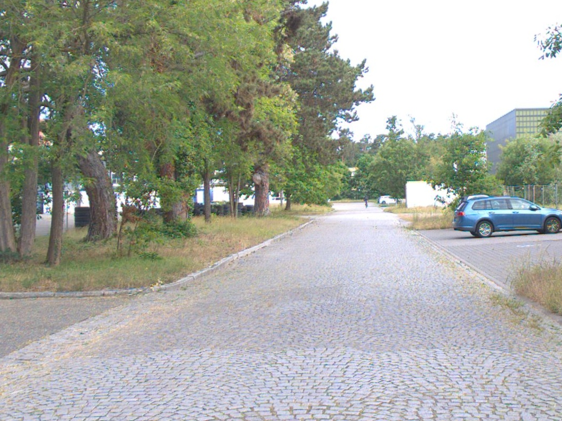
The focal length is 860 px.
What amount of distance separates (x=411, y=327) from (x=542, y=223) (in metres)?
23.5

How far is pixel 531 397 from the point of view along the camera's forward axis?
6.51m

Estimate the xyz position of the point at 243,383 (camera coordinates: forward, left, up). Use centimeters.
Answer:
(731, 31, -139)

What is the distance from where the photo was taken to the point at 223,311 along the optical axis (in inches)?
487

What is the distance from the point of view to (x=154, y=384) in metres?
7.46

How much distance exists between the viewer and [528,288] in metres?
12.6

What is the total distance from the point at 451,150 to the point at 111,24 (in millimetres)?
31307

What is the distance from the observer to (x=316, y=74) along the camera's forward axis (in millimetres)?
48466

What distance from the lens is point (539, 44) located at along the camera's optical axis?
40.4 ft

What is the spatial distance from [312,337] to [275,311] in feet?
7.83

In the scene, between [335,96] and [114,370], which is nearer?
[114,370]

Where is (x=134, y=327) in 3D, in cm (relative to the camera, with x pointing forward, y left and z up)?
(1146, 190, -145)

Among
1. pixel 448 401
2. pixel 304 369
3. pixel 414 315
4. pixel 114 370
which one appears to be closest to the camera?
pixel 448 401

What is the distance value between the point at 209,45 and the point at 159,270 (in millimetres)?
4939

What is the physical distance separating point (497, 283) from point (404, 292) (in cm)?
300

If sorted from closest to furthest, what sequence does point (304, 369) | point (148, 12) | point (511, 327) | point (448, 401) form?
point (448, 401) → point (304, 369) → point (511, 327) → point (148, 12)

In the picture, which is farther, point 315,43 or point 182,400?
point 315,43

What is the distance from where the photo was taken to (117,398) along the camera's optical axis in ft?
22.8

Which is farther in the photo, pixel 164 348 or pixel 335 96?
pixel 335 96

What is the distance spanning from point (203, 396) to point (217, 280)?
10879mm

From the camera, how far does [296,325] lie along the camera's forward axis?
10.5m

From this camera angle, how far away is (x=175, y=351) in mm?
9122

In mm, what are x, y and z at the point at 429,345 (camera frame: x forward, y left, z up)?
(8786, -1539, -1339)
